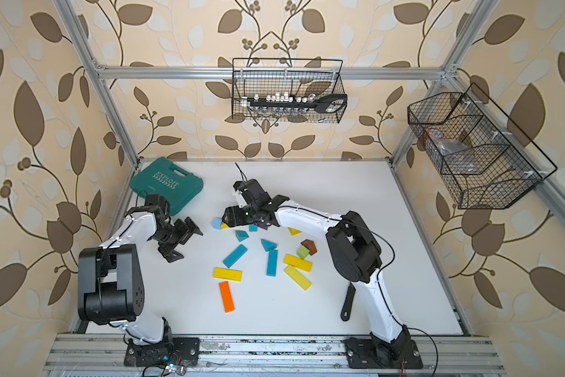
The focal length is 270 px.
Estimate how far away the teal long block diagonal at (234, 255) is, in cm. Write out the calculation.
Endpoints: (224, 265), (244, 245)
True size ≈ 9.6 cm
Size in pixels = √((244 - 224)² + (265 - 245)²) = 28 px
Distance = focal length · true size / size in pixels = 270 · 9.6 / 28 = 92.6 cm
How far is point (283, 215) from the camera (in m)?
0.694
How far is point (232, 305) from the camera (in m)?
0.837
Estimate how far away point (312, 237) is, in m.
0.649
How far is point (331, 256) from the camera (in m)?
0.587
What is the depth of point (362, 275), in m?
0.569
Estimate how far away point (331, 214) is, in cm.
62.4
